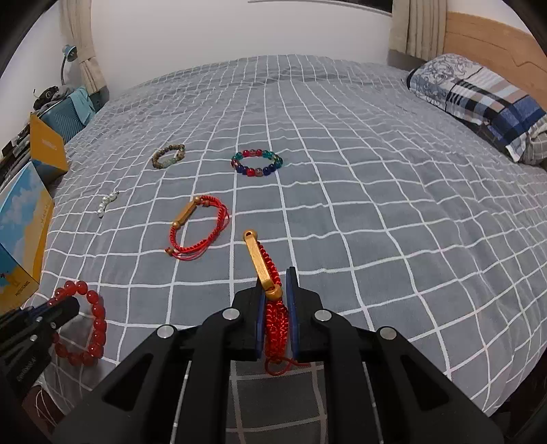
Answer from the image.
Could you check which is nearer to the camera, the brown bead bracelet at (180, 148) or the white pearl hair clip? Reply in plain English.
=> Should be the white pearl hair clip.
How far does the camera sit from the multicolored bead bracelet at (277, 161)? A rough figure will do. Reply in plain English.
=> About 26 cm from the camera.
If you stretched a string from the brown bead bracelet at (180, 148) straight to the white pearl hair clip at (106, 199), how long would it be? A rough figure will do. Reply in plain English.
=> Close to 14 cm.
